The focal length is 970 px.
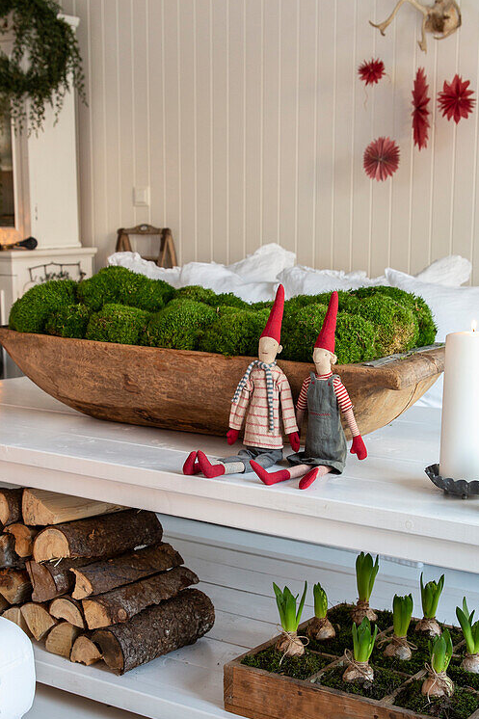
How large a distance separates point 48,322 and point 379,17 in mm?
2234

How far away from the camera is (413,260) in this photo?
3809 millimetres

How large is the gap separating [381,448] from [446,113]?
2071mm

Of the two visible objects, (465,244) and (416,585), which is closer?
(416,585)

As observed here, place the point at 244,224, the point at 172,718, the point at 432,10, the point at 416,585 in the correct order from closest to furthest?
the point at 172,718
the point at 416,585
the point at 432,10
the point at 244,224

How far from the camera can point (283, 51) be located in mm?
4080

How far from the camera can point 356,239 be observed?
394 centimetres

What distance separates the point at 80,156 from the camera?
4.78 m

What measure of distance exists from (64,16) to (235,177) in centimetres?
110

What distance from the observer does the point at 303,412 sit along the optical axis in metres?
1.81

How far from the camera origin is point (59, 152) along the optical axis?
15.0ft

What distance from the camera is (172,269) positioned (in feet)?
12.3

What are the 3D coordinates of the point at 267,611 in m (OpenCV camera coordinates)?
(0.07, 0.61, 2.33)

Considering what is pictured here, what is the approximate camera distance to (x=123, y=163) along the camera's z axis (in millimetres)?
4638

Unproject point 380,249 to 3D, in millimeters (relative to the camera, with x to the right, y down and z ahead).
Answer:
(558, -436, 3888)

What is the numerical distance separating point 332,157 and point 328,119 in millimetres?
152

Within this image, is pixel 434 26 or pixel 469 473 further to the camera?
pixel 434 26

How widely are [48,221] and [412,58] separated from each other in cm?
181

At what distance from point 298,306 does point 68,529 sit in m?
0.68

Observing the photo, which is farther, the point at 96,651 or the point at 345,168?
the point at 345,168

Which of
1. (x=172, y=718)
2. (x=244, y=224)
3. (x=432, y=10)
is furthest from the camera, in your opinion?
(x=244, y=224)

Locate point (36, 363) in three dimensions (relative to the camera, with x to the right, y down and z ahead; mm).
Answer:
(-446, 10, 2146)

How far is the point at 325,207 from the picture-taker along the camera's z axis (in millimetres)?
4017
